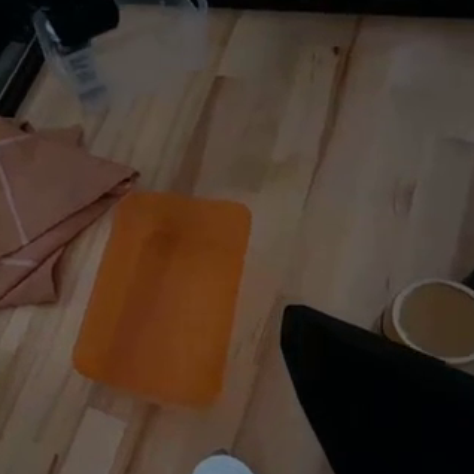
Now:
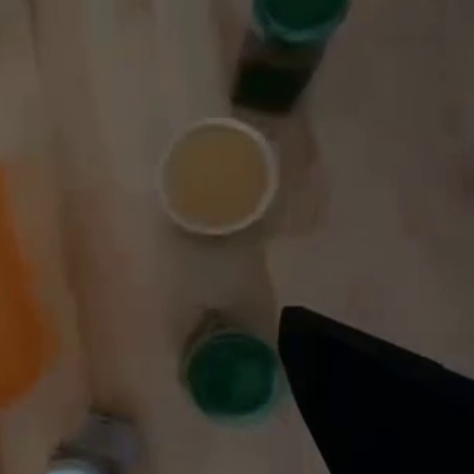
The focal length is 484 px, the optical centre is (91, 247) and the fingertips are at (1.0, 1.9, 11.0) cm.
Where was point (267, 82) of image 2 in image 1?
out of view
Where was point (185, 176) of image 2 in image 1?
[418, 309]
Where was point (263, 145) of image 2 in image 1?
out of view
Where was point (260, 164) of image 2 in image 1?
out of view
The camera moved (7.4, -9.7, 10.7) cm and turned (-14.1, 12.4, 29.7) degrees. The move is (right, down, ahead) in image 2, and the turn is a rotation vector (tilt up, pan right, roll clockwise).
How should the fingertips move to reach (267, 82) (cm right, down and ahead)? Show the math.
In image 1: out of view, so can't triangulate
Estimated depth ≈ 28.6 cm
Right of the camera = (x - centre x) * depth / focal length = (267 - 91) * 28.6 / 484 = 10.4 cm
Down from the camera = (y - centre y) * depth / focal length = (82 - 247) * 28.6 / 484 = -9.8 cm
Offset = (right, down, depth) - fingertips = (10.4, -9.8, 28.6) - (1.0, 1.9, 11.0) = (9.4, -11.7, 17.6) cm
If I closed now, would that point be between the fingertips? no
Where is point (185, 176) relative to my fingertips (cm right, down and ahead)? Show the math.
In image 1: (418, 309)
Lens distortion: small
Without the rotation = (418, 309) rotated by (14.1, -12.4, -29.7) degrees = (255, 61)
Parallax in y = 61 - 176 = -115 px
Pixels from centre = 61 - 247 = -186 px
Depth = (focal length * move down - pixels from centre * move ahead) / parallax = (484 * (-9.7) - (-186) * 10.7) / (-115) = (-4694.8 - (-1990.2)) / (-115) = -2704.6 / (-115) = 23.5 cm
Right of the camera = (x - centre x) * depth / focal length = (185 - 91) * 23.5 / 484 = 4.6 cm
Down from the camera = (y - centre y) * depth / focal length = (176 - 247) * 23.5 / 484 = -3.4 cm
Offset = (right, down, depth) - fingertips = (4.6, -3.4, 23.5) - (1.0, 1.9, 11.0) = (3.6, -5.3, 12.5) cm
If I closed now, would that point be between the fingertips? no
